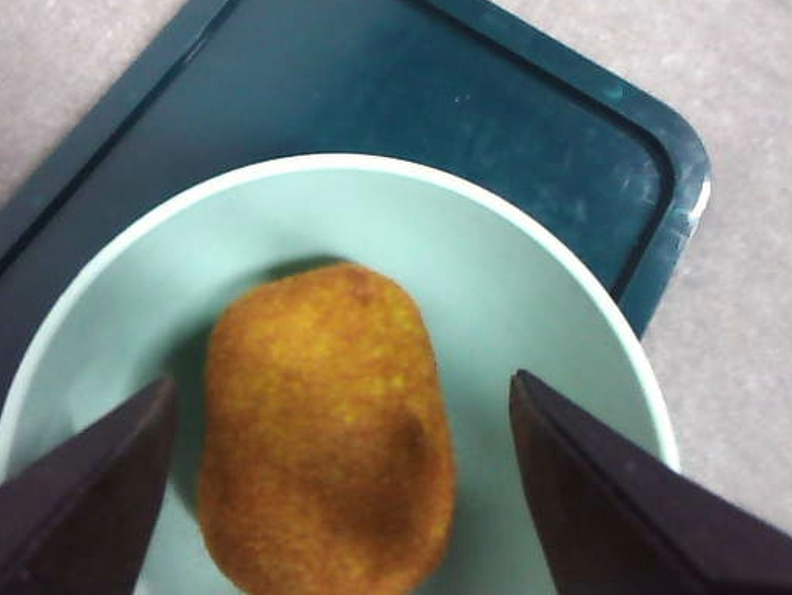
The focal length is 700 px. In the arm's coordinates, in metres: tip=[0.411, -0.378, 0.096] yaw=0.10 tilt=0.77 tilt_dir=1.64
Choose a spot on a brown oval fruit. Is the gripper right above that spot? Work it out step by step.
Brown oval fruit: pixel (327, 435)
Spot straight below the gripper: (349, 406)
Error right in the image: about -0.005 m
Error up in the image: about -0.006 m
Image right, in the arm's axes = (cos(yaw), sin(yaw)) = (cos(0.10), sin(0.10)) = (0.995, 0.100)
Image up, in the arm's axes = (-sin(yaw), cos(yaw)) = (-0.100, 0.995)
Move = error right * image right + error up * image up = -0.005 * (0.995, 0.100) + (-0.006) * (-0.100, 0.995) = (-0.004, -0.006) m
New position = tip + move = (0.411, -0.378) + (-0.004, -0.006) = (0.407, -0.384) m
Distance to move = sqrt((-0.004)^2 + (-0.006)^2) = 0.007 m
Lined up (within 0.02 m)? 0.007 < 0.02, so yes
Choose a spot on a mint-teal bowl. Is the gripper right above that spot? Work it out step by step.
Mint-teal bowl: pixel (518, 273)
Spot straight below the gripper: (349, 406)
Error right in the image: about 0.036 m
Error up in the image: about 0.028 m
Image right, in the arm's axes = (cos(yaw), sin(yaw)) = (cos(0.10), sin(0.10)) = (0.995, 0.100)
Image up, in the arm's axes = (-sin(yaw), cos(yaw)) = (-0.100, 0.995)
Move = error right * image right + error up * image up = 0.036 * (0.995, 0.100) + 0.028 * (-0.100, 0.995) = (0.033, 0.031) m
New position = tip + move = (0.411, -0.378) + (0.033, 0.031) = (0.444, -0.347) m
Distance to move = sqrt(0.033^2 + 0.031^2) = 0.045 m
Lined up (within 0.02 m)? 0.045 >= 0.02, so no
